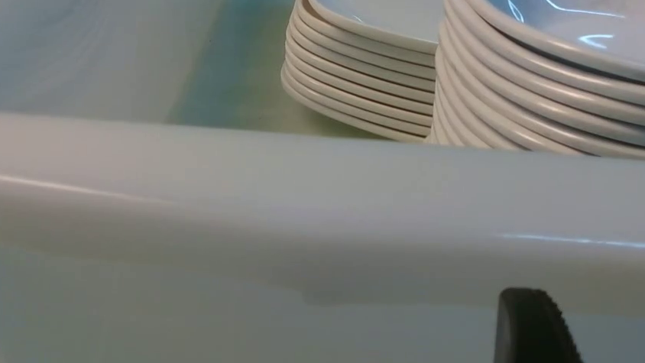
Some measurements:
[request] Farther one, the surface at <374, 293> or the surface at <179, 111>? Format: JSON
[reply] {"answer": "surface at <179, 111>"}
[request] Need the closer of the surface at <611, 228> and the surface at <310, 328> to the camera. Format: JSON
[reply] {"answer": "surface at <611, 228>"}
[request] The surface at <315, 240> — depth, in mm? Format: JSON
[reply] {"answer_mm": 126}
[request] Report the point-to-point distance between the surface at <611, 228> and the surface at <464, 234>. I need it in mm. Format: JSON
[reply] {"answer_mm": 27}
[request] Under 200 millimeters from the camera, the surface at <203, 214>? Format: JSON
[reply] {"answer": true}
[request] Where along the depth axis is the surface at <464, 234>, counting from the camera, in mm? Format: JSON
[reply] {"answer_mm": 124}
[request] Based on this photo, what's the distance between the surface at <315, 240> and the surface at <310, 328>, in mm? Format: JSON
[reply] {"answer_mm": 59}
